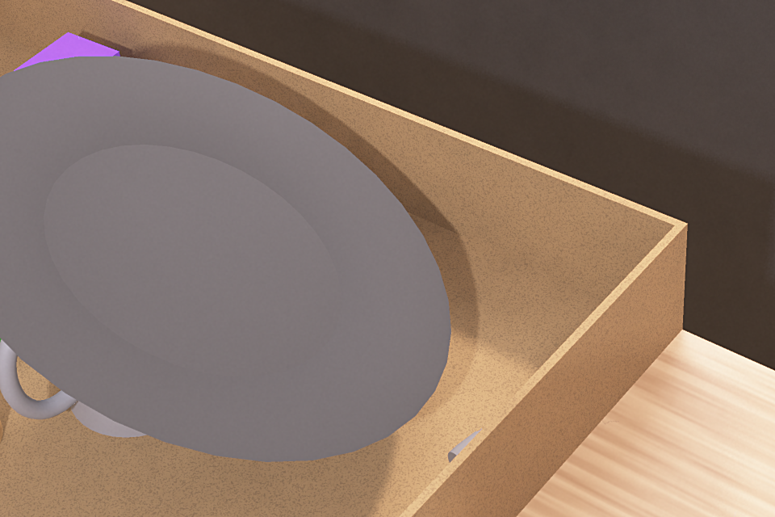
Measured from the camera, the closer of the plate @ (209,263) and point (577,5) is the plate @ (209,263).
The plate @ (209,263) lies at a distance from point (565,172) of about 0.625 m.
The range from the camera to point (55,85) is 0.829 m.
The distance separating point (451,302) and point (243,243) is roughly 0.142 m.
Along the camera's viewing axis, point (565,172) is 1.372 m out.
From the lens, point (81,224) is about 0.779 m away.
